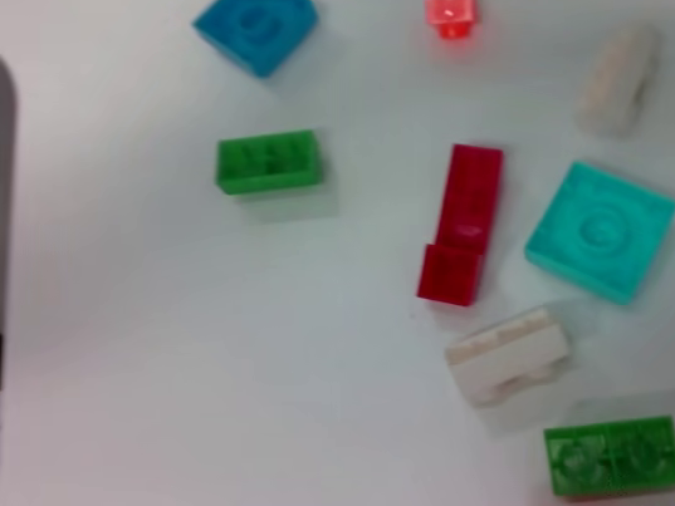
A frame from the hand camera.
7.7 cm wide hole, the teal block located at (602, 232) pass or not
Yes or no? yes
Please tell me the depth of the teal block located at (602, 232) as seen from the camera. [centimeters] Roughly 21.4 cm.
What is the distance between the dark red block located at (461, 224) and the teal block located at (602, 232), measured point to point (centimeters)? Roughly 4.0 cm.
